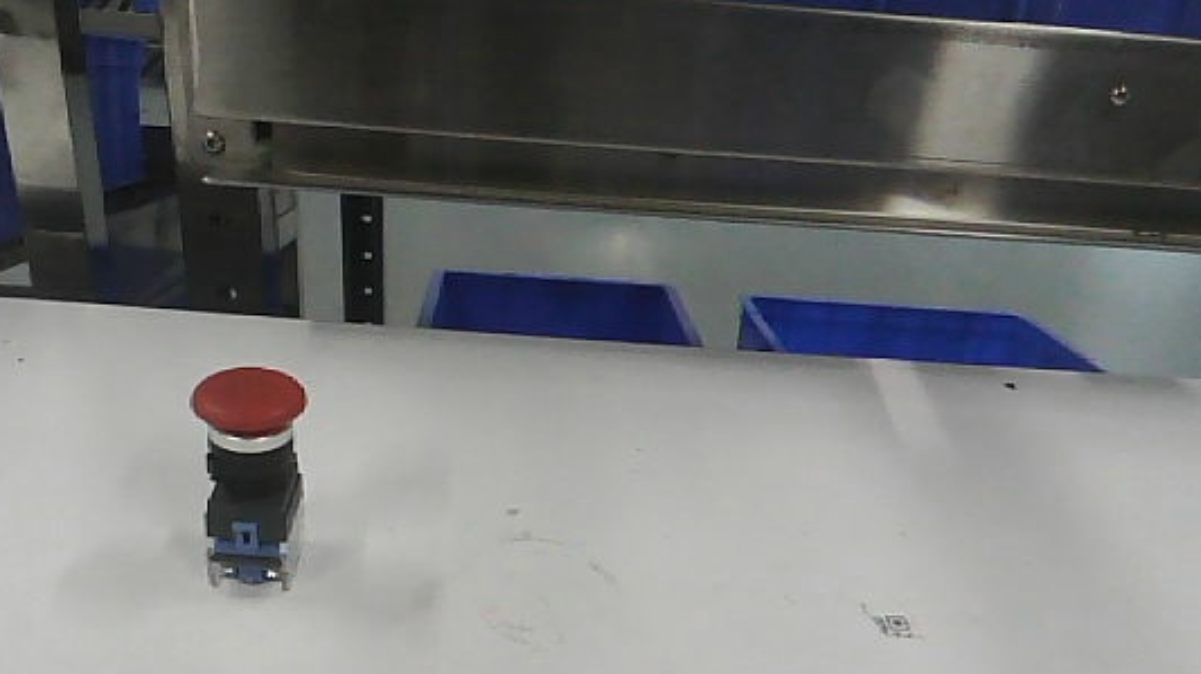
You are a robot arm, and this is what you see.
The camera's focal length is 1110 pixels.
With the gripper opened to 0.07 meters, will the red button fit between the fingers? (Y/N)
Y
